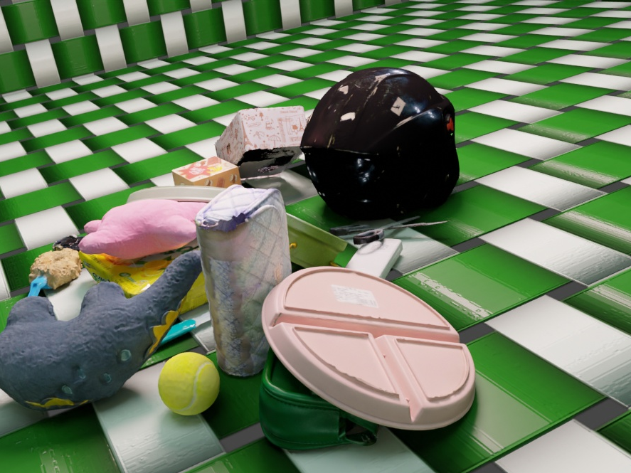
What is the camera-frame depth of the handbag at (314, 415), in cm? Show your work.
Edges: (264, 363), (375, 442)
Physical span across the line of sight ≈ 13.6 cm
Apparent span = √((375 − 264)² + (442 − 363)²) = 136 px
Focal length ≈ 650 px
Distance from the camera = focal length × physical span ÷ apparent span = 650 × 13.6 ÷ 136 = 65.0 cm
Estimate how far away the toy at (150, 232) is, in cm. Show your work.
Edges: (84, 229), (196, 229)
Physical span across the line of sight ≈ 15.5 cm
Apparent span = 196 − 84 = 112 px
Distance from the camera = focal length × physical span ÷ apparent span = 650 × 15.5 ÷ 112 = 90.0 cm
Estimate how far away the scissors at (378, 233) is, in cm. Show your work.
Edges: (332, 234), (447, 220)
Physical span across the line of sight ≈ 17.3 cm
Apparent span = √((447 − 332)² + (234 − 220)²) = 116 px
Distance from the camera = focal length × physical span ÷ apparent span = 650 × 17.3 ÷ 116 = 96.9 cm
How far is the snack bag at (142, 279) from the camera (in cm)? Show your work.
Edges: (92, 277), (201, 272)
Physical span across the line of sight ≈ 15.7 cm
Apparent span = √((201 − 92)² + (277 − 272)²) = 109 px
Distance from the camera = focal length × physical span ÷ apparent span = 650 × 15.7 ÷ 109 = 93.6 cm
